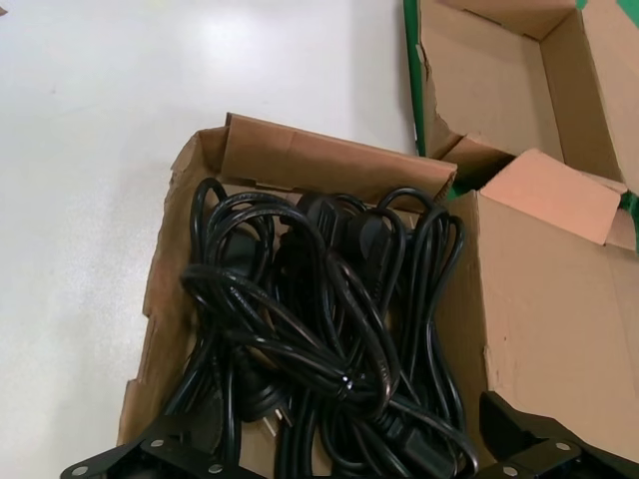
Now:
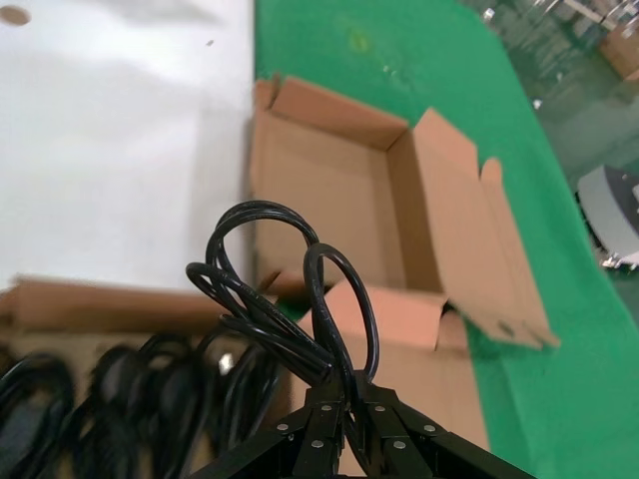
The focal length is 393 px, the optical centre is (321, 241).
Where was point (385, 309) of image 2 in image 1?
[563, 189]
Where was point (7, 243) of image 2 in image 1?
[198, 103]
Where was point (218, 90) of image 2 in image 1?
out of view
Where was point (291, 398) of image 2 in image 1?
[476, 259]
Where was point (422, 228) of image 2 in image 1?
[593, 116]
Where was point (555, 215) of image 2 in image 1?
out of view
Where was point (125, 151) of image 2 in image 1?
[288, 26]
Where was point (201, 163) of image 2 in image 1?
[358, 41]
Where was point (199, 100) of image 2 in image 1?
out of view
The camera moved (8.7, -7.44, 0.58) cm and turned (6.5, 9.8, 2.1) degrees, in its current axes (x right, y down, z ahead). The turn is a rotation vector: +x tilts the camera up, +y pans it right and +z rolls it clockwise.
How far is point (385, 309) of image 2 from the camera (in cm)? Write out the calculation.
Same point in image 1: (563, 189)
Lens distortion: small
Corrected for the turn = (563, 189) rotated by (-6.5, -9.8, -2.1) degrees = (476, 230)
Disparity in x = 476 - 385 = 91 px
Pixels from centre = 476 - 321 = 155 px
Depth = (focal length * move right - pixels from centre * move ahead) / disparity = (393 * 8.7 - 155 * 0.58) / 91 = (3419.1 - 89.9) / 91 = 3329.2 / 91 = 36.6 cm
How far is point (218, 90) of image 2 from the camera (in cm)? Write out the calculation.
Same point in image 1: out of view, so can't triangulate
Depth by eye ~ 46.8 cm
